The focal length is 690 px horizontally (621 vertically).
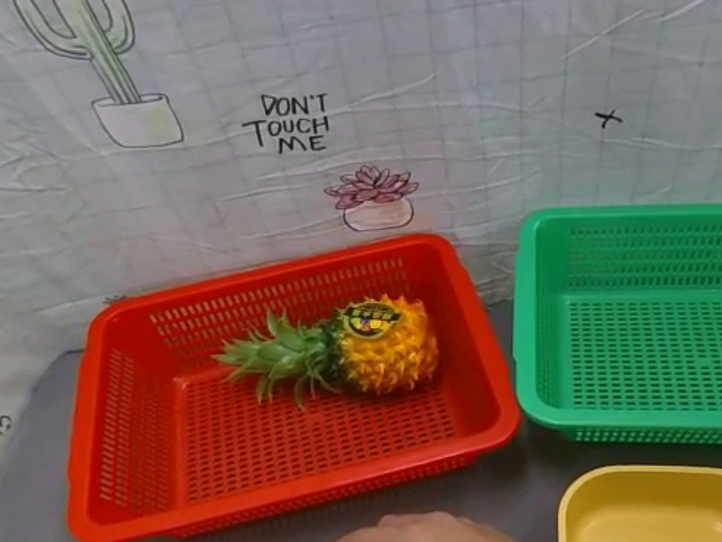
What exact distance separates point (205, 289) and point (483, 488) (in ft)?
1.13

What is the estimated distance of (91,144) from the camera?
1.977ft

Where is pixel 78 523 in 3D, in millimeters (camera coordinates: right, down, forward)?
(-206, 206, 517)

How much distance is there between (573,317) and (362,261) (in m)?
0.23

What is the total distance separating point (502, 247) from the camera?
0.70 m

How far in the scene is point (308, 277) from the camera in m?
0.70

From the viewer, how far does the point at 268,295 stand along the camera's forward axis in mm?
702

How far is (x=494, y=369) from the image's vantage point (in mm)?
550

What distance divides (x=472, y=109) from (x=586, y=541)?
397mm

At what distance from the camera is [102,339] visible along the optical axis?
656mm

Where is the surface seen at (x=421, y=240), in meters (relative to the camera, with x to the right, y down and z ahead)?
(0.060, -0.032, 0.669)

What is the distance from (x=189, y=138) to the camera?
1.963 feet

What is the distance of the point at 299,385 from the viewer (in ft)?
2.18

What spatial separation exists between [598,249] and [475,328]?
0.19 meters

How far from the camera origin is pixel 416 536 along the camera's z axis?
0.44 m

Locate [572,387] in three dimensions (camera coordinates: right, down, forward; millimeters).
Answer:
(202, 122, 630)
